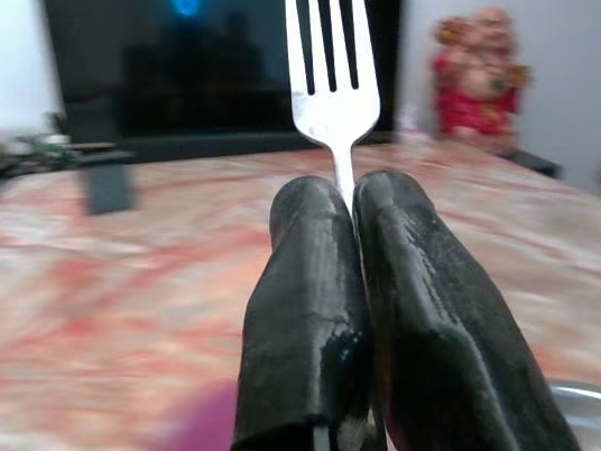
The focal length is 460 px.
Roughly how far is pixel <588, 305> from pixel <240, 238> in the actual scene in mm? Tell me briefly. The distance of pixel <588, 305> from pixel <240, 238> is about 364 millimetres.
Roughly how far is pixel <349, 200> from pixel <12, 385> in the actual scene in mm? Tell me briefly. The distance of pixel <349, 200> from pixel <12, 385> is about 338 millimetres.
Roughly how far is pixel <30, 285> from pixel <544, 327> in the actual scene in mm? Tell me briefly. The distance of pixel <30, 285> from pixel <544, 327> is about 485 millimetres.
